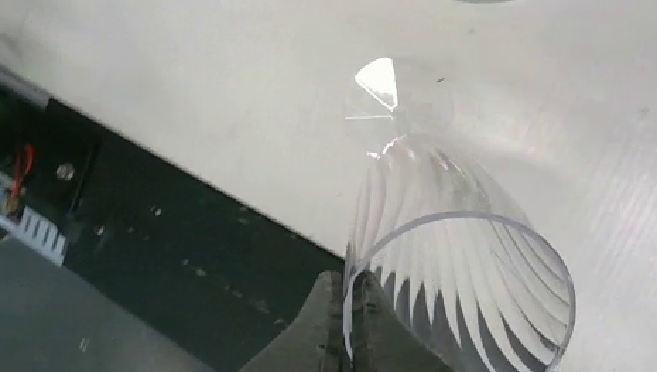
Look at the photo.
**Which has more distance from the camera: pixel (168,95) or pixel (574,352)?**
Pixel (168,95).

**Need depth of pixel (592,229) from the camera. (Unit: cm) Round it.**
Approx. 37 cm.

**I want to know how far pixel (192,210) is from the camera. (Unit: cm) Round it.**
Approx. 48 cm.

**I want to know how far pixel (515,105) is from the camera. (Unit: cm) Round it.**
Approx. 38 cm.

**Work out how far pixel (307,183) is from the camera's viewpoint. (Unit: cm) Round it.**
Approx. 44 cm.

**Measure pixel (574,352) to pixel (592,229), straight line. (Unit: cm) Round it.**
Approx. 8 cm.

